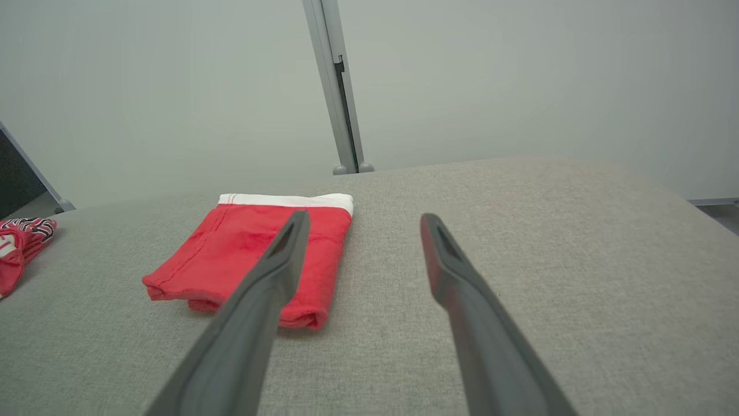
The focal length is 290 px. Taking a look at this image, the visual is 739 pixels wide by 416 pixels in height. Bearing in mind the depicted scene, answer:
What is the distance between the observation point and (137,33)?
1.995ft

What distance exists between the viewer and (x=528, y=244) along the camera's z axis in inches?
10.25

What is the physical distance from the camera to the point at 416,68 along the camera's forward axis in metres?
0.601

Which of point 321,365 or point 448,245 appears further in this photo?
point 321,365

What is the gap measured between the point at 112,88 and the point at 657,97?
4.143 feet

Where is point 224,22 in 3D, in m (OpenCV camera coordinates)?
(-0.304, -0.385, 0.584)

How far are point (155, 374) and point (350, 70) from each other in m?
0.602

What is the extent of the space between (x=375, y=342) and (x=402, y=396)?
0.039m

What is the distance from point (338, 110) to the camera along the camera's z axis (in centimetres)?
67.0

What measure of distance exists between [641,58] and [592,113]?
129 millimetres

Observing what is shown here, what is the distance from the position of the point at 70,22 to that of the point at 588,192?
1.059 m

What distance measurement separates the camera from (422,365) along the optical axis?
187 mm

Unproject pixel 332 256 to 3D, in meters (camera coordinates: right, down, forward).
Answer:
(-0.031, 0.044, 0.240)

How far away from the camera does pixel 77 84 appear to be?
2.242 feet

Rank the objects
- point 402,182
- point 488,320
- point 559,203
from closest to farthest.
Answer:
point 488,320, point 559,203, point 402,182

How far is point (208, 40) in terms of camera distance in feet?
1.988

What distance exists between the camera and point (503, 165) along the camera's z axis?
40.2cm

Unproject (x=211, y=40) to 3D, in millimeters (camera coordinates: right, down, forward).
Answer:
(-344, -360, 605)

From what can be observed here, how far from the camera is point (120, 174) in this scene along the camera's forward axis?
0.835 m

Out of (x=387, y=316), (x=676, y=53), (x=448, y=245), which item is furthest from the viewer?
(x=676, y=53)

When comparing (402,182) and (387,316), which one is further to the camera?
(402,182)

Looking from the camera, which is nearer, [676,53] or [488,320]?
[488,320]

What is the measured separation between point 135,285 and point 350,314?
0.790ft
